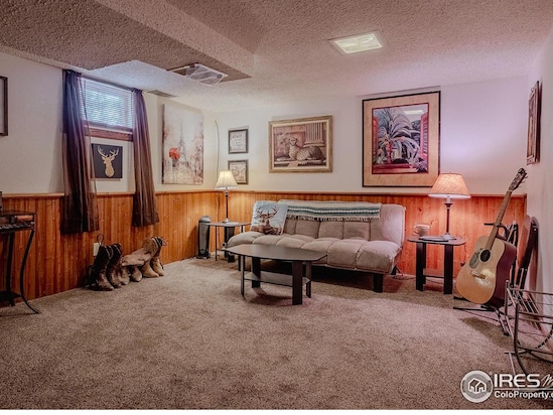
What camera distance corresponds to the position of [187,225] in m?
5.52

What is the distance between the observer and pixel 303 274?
396 cm

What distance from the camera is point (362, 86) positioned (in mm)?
4581

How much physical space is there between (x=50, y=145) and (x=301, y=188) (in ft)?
10.7

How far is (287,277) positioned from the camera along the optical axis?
3652 millimetres

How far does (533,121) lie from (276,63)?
2400 mm

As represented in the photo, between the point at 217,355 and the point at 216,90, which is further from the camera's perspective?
the point at 216,90

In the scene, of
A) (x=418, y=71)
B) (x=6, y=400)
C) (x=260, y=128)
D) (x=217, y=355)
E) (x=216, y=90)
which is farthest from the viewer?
(x=260, y=128)

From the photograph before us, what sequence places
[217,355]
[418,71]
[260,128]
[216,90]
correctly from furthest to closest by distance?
[260,128] > [216,90] > [418,71] > [217,355]

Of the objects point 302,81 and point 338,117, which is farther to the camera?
point 338,117

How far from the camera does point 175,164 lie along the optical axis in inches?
209

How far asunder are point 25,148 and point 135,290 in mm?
1742

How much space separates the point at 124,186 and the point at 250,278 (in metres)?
2.05

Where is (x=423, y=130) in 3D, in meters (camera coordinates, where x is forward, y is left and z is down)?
(4.61, -1.80, -0.94)

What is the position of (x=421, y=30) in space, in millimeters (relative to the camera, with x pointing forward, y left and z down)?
(2911, -1119, -1368)

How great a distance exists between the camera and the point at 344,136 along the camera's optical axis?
5.14 metres

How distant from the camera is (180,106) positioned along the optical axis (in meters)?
5.40

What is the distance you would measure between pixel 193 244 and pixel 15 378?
3.63 metres

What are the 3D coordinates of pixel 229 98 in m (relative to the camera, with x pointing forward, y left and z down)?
(5.18, 0.67, -1.54)

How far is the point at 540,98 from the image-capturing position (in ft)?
10.3

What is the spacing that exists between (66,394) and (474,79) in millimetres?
4732

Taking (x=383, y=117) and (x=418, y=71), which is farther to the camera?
(x=383, y=117)

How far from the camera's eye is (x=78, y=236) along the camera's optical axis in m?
3.90
